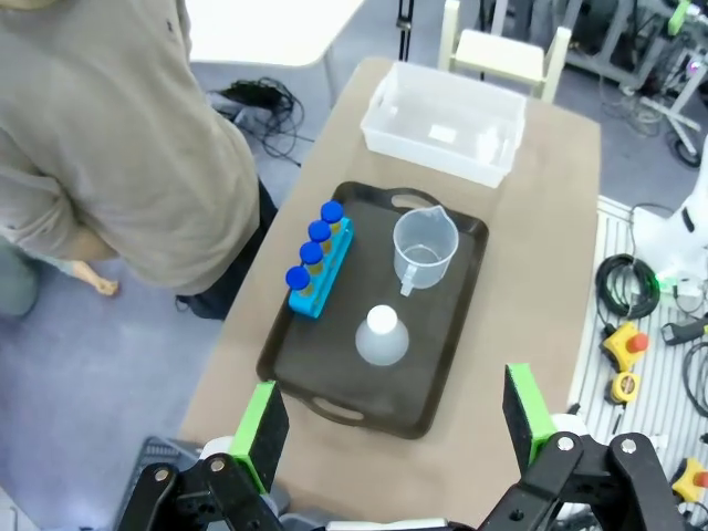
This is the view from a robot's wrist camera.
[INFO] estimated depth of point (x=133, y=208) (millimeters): 547
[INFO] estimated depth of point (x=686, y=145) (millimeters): 1734
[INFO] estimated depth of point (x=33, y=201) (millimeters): 407
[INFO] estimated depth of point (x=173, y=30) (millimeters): 462
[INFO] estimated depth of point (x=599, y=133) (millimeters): 778
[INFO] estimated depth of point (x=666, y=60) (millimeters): 1674
